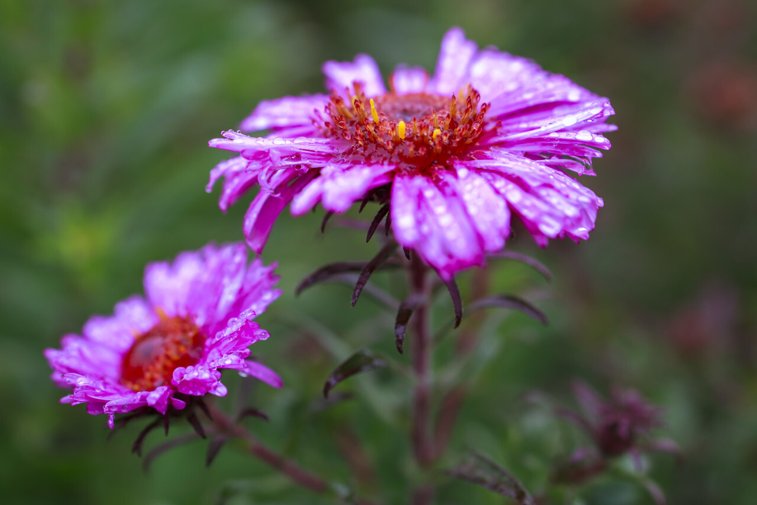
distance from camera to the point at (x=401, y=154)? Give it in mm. The point at (x=401, y=154) lies at roughly 94 mm from the camera.
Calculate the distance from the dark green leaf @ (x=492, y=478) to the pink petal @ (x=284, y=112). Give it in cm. From the dark green leaf @ (x=492, y=478) to the pink petal @ (x=284, y=112) it is 4.3 cm.
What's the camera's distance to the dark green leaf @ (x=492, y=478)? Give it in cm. In camera coordinates, the dark green leaf @ (x=492, y=478) has a depth of 9.5 cm.
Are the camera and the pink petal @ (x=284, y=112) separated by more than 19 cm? nope
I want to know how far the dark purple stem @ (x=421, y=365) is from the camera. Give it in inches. Looking through the camera, the dark purple stem @ (x=421, y=365) is about 4.1 in away.
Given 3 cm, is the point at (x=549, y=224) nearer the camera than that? nope
